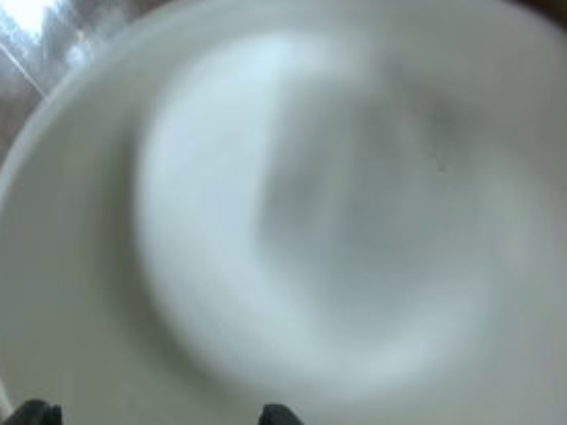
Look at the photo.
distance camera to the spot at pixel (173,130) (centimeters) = 15.2
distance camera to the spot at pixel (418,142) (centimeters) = 16.0
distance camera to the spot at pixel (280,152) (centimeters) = 15.7
